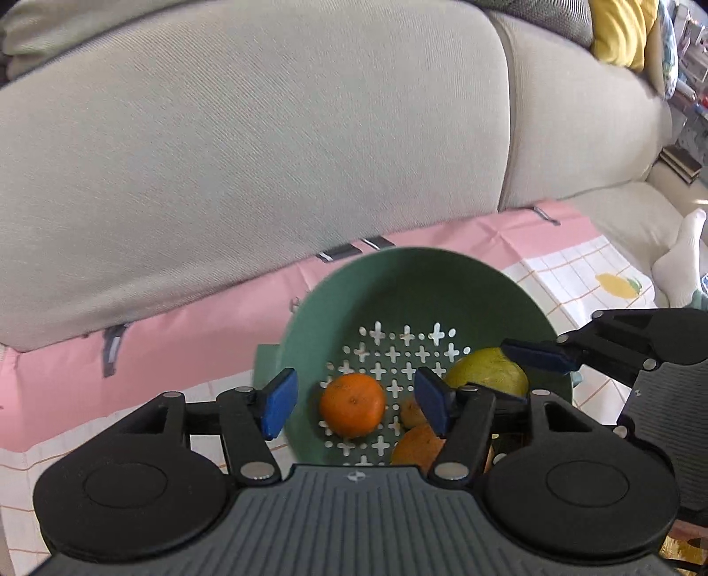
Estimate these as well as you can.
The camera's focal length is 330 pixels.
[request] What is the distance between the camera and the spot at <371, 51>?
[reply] 26.9 centimeters.
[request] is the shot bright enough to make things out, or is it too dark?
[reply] bright enough, evenly lit
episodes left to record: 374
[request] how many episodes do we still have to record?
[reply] 374 episodes
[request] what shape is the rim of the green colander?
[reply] round
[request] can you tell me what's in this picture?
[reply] Black gripper parts with blue tips are over a green colander holding some fruit, on a pink and white checked cloth in front of a light grey sofa.
